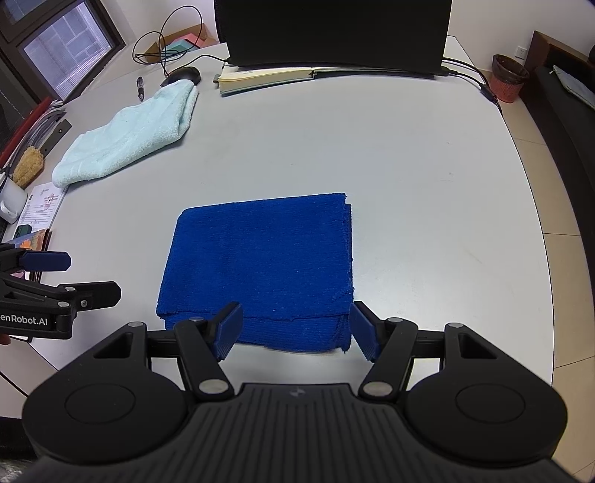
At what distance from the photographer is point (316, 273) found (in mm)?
221

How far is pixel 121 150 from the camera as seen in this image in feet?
1.160

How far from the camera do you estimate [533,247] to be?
20.0 cm

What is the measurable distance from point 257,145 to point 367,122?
5.27 inches

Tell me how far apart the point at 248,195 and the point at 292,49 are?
0.233 m

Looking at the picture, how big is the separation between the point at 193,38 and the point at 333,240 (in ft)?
5.930

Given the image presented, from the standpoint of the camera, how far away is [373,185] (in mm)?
262

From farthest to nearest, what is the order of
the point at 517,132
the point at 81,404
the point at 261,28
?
the point at 517,132, the point at 261,28, the point at 81,404

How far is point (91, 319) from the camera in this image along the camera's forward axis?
0.258 metres

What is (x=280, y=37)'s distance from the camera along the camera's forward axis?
1.017ft

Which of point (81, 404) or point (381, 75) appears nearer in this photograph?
point (81, 404)

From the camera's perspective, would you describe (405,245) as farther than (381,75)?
No

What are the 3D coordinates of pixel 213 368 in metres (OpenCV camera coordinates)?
(-0.021, 0.033, 0.065)

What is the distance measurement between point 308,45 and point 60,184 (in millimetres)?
469

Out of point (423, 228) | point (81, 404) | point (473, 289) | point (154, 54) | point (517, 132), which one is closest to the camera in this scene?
point (81, 404)

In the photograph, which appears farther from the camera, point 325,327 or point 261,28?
point 261,28

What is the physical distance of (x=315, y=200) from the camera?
243 millimetres

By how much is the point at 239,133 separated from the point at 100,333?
0.298 m

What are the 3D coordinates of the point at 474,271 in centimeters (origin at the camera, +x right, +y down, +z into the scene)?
(15.9, 2.6, 20.6)

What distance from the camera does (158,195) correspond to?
0.315 m

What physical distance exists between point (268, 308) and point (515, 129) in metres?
1.777

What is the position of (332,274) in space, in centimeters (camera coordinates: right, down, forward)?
(3.0, 2.6, 21.8)

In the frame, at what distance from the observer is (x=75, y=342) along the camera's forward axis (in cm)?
24.8
